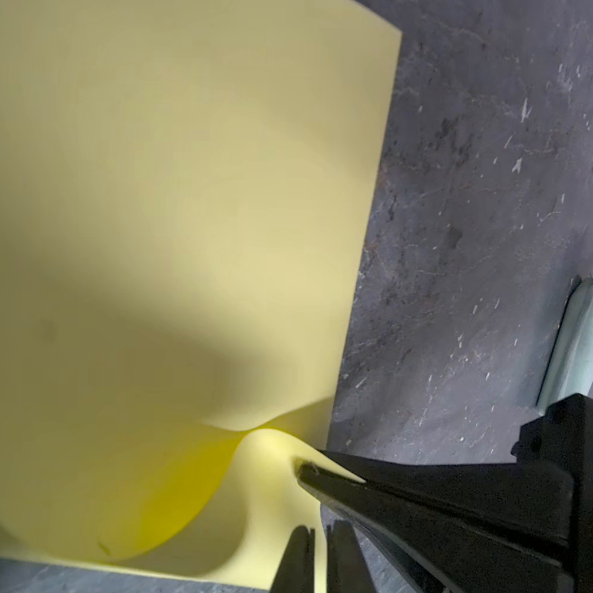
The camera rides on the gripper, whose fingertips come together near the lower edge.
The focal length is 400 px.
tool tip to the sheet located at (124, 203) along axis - 1 centimeter
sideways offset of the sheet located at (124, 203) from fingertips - 3 centimeters left
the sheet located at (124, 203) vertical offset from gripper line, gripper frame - 7 centimeters up
